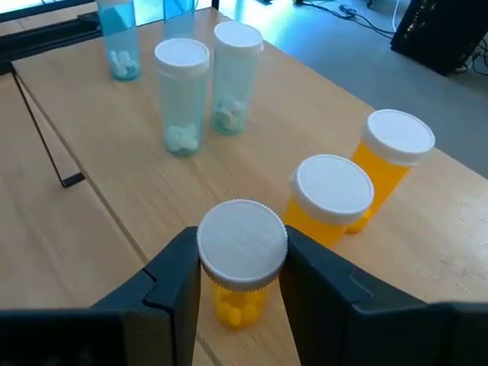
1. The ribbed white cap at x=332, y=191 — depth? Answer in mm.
107
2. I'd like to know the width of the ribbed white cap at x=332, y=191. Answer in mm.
25
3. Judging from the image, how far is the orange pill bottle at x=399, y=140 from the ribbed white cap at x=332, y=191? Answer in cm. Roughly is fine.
4
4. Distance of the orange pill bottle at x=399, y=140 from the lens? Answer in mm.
126
